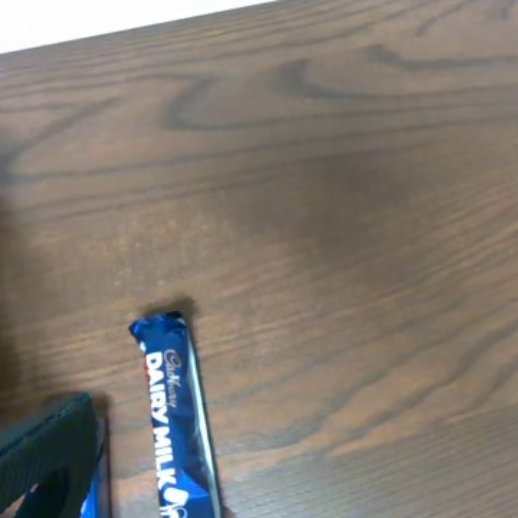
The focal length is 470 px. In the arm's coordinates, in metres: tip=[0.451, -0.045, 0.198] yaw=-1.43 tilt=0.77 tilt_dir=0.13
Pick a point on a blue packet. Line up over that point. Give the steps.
Blue packet: at (186, 475)
Going straight down, the gripper lands at: (315, 424)
Error right in the image ≈ -0.072 m
Error up in the image ≈ -0.027 m
Image right, in the arm's axes = (cos(yaw), sin(yaw)) = (cos(-1.43), sin(-1.43)) = (0.140, -0.990)
Image up, in the arm's axes = (-sin(yaw), cos(yaw)) = (0.990, 0.140)
Move = error right · image right + error up · image up = -0.072 · (0.140, -0.990) + (-0.027) · (0.990, 0.140) = (-0.037, 0.067) m
Goal = tip + move = (0.451, -0.045) + (-0.037, 0.067) = (0.414, 0.022) m
Length of the move = √((-0.037)² + 0.067²) = 0.077 m
Lined up to begin with (within 0.02 m)? 0.077 ≥ 0.02, so no
